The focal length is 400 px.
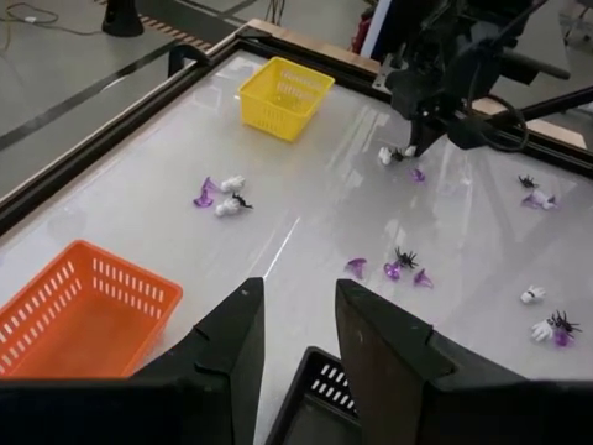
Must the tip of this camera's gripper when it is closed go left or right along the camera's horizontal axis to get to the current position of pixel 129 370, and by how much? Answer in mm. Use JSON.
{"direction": "left", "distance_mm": 126}

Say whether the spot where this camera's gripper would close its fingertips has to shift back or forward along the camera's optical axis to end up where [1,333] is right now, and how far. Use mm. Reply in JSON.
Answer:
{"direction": "forward", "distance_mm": 182}

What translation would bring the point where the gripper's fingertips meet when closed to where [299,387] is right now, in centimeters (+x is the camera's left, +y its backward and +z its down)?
(-0.1, -21.6, 11.5)

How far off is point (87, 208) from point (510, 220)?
1.914 ft

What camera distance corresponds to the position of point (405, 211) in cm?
57.2

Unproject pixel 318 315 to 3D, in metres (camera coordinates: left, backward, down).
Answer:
(-0.022, -0.424, 0.098)

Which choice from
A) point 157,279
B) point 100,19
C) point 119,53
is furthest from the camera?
point 100,19

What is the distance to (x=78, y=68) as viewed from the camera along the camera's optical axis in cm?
223.7

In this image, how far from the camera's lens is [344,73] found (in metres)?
0.81

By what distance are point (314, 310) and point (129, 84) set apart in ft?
7.36

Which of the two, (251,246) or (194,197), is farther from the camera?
(194,197)

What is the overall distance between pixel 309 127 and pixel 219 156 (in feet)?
0.58

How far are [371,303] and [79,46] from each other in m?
2.92

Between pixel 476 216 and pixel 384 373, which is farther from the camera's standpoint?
pixel 476 216

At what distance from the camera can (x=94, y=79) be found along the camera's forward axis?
2.19 m

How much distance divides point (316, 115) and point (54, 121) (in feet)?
5.67

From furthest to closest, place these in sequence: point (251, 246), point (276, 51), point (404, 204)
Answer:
point (276, 51) > point (404, 204) > point (251, 246)

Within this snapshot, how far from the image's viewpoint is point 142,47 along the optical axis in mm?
2562

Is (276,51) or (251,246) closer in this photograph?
(251,246)

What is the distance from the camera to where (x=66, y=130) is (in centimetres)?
185.2

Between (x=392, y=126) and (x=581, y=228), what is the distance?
1.086ft

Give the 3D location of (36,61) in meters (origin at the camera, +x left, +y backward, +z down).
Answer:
(1.508, -2.201, -0.937)

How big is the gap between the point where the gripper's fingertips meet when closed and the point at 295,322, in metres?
0.31

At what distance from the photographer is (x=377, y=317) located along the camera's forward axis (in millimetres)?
83

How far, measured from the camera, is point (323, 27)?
310.7 centimetres

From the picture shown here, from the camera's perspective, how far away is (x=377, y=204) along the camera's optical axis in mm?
569

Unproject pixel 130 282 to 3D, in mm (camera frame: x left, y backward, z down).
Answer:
(151, -353, 55)
